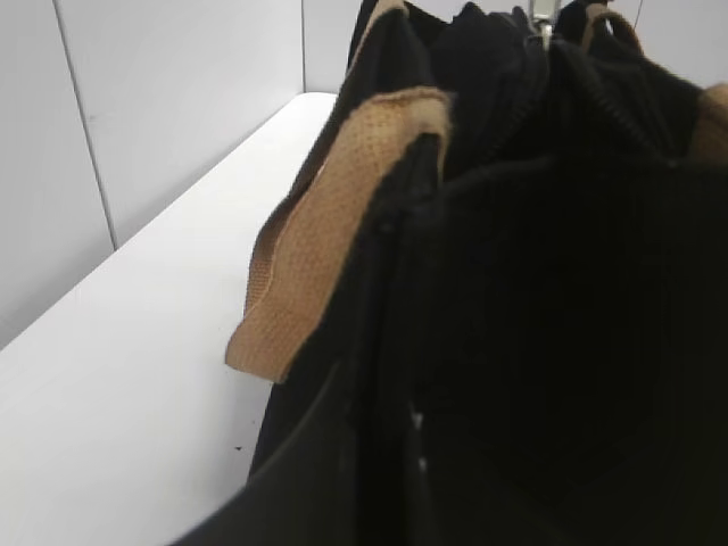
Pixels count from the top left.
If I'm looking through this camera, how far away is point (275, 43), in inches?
30.1 in.
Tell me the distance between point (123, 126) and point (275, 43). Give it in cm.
35.1 cm.
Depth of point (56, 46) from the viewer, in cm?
38.8 cm.
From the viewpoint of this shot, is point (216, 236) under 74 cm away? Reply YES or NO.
YES.
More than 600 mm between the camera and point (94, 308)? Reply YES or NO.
NO.
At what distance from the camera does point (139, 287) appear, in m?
0.423 m.
